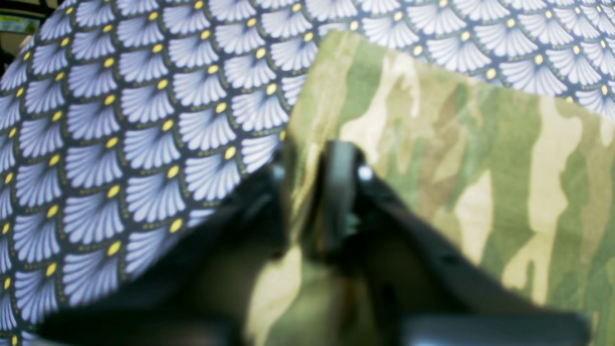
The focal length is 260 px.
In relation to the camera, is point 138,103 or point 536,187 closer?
point 536,187

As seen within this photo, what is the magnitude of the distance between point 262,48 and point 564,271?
0.177 metres

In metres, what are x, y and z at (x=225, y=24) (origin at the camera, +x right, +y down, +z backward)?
(-0.053, -0.091, -0.156)

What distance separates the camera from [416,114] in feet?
0.422

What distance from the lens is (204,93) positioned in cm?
14.1

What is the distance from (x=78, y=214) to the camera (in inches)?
4.86

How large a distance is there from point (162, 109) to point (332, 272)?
12.1 centimetres

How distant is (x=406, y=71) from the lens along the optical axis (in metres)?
0.135

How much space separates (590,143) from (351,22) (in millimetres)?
134

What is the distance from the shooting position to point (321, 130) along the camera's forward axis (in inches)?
4.77

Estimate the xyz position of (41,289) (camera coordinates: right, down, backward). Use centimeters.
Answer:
(-12.0, 5.1, -11.3)

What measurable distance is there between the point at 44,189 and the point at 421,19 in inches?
8.66

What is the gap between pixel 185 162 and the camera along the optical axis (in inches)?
5.08

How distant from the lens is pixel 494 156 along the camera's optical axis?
12.0 cm

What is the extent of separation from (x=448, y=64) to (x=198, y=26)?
0.479ft

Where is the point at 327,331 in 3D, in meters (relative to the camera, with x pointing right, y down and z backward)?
(0.006, 0.058, -0.096)

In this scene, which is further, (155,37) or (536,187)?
(155,37)

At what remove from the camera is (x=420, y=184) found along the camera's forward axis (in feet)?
0.388

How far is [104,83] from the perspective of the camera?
0.147 metres

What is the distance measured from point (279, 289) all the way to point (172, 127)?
3.86 inches

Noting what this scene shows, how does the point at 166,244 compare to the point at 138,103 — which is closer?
the point at 166,244
